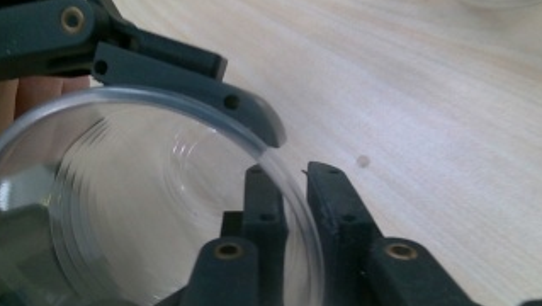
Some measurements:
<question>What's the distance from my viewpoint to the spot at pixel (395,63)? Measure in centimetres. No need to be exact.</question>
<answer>Approx. 19 centimetres.</answer>
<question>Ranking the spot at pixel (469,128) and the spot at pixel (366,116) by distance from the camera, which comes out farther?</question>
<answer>The spot at pixel (366,116).</answer>
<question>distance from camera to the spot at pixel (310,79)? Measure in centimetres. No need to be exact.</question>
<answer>Approx. 21 centimetres.</answer>
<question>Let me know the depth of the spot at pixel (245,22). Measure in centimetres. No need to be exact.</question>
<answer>Approx. 26 centimetres.</answer>
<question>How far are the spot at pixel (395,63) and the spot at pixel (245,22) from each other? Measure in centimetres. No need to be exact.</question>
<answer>Approx. 11 centimetres.</answer>
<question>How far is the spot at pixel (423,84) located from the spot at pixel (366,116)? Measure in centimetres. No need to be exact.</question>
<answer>Approx. 3 centimetres.</answer>
